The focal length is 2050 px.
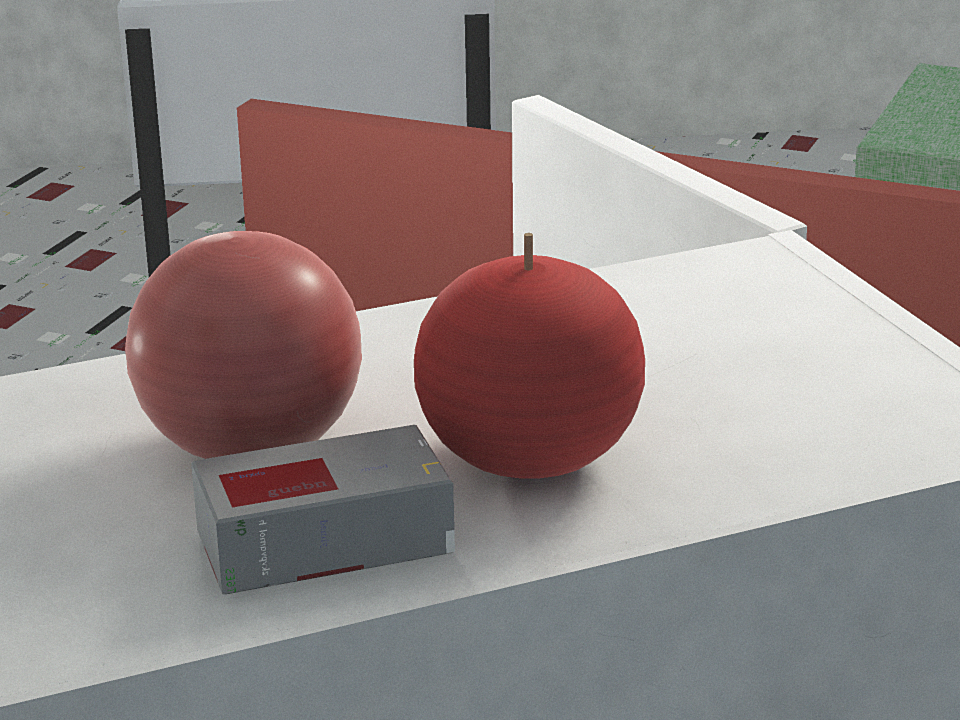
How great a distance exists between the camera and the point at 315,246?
1.39 metres

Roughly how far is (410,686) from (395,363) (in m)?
0.14

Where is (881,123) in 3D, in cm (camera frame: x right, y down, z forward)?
(53.8, -31.7, 274.7)

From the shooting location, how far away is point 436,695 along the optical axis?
535mm

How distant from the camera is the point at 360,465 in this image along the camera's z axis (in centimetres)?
54.3

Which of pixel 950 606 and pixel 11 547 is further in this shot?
pixel 950 606

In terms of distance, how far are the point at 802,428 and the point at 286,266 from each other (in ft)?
0.53

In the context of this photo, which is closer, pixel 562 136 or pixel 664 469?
pixel 664 469

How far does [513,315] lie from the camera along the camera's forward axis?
54.8cm

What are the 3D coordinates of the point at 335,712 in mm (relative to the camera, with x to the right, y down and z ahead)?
(-37, 90, 525)

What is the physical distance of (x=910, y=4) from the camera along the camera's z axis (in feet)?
13.88

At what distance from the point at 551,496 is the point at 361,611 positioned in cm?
7.6

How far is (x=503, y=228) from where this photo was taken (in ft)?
4.34

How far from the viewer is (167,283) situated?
561 millimetres

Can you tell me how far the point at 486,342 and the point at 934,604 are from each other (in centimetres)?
15.6

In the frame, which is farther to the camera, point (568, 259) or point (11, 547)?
point (568, 259)

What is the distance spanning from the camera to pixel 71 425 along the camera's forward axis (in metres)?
0.61
